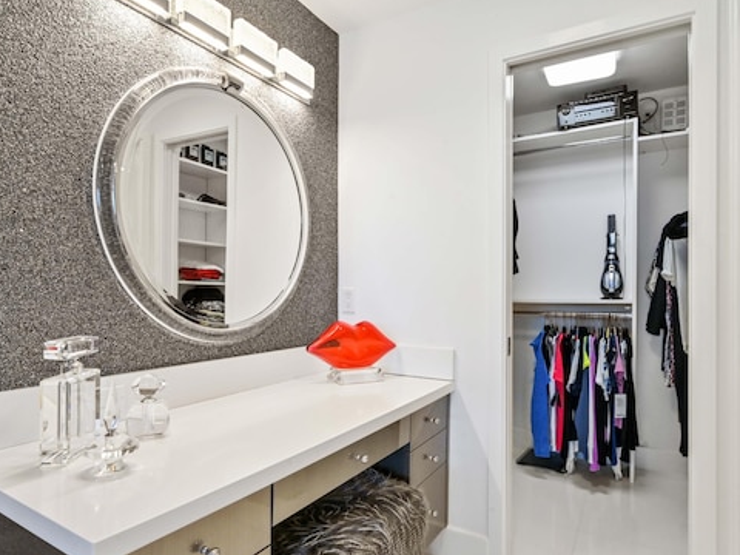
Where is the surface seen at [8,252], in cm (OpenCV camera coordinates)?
(-88, -6, 112)

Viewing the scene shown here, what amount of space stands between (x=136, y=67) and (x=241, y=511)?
1309 mm

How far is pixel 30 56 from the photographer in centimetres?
118

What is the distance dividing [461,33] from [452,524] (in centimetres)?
208

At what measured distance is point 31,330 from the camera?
1153mm

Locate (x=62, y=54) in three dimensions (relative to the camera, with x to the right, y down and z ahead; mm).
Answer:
(-821, -592, 1246)

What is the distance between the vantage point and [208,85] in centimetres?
165

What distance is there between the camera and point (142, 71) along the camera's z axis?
145 centimetres

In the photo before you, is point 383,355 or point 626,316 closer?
point 383,355

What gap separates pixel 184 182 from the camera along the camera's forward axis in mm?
1561

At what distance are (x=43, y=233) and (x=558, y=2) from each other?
1.93m

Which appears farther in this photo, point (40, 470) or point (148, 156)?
point (148, 156)

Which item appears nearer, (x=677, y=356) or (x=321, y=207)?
(x=321, y=207)

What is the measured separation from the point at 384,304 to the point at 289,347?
0.48 m

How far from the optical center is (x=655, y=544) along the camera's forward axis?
205 centimetres

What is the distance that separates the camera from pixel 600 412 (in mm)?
2730

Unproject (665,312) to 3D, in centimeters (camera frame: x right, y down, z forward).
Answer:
(175, 21, 278)

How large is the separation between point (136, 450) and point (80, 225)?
2.11ft

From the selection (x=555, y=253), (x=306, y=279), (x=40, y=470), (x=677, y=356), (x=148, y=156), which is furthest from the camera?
(x=555, y=253)

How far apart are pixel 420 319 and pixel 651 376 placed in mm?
1938

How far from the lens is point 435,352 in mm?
1987

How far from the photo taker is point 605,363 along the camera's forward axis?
2.74 meters

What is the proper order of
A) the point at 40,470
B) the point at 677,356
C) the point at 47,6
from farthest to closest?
1. the point at 677,356
2. the point at 47,6
3. the point at 40,470
